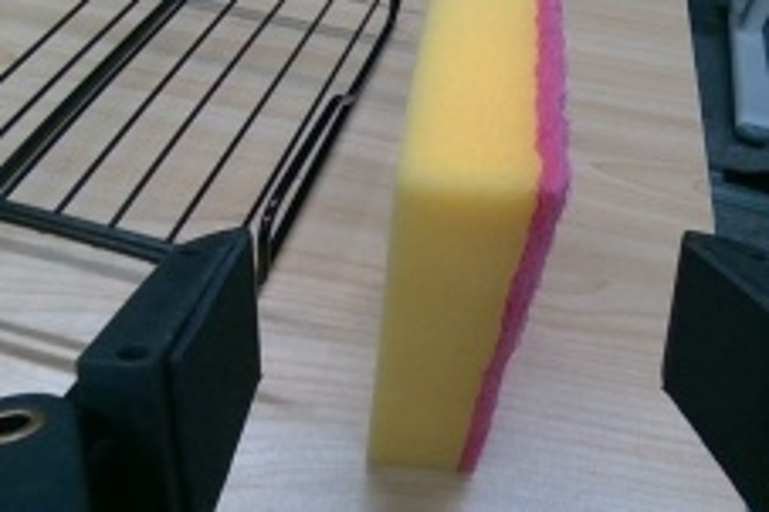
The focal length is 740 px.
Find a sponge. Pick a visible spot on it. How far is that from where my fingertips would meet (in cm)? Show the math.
Where the fingertips would meet: at (459, 314), depth ~ 11.2 cm
Sponge: at (479, 188), depth ~ 12.3 cm
Ahead = object depth - fingertip depth = 12.3 - 11.2 = 1.1 cm
Right of the fingertips ~ 0.4 cm
Down from the fingertips ~ -2.0 cm
Straight-line distance = sqrt(ahead**2 + right**2 + down**2) = sqrt(1.1**2 + 0.4**2 + (-2.0)**2) = 2.3 cm
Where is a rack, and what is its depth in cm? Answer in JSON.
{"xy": [130, 130], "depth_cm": 28.9}
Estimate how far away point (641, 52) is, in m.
0.349
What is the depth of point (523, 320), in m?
0.147
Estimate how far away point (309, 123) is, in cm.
29.9
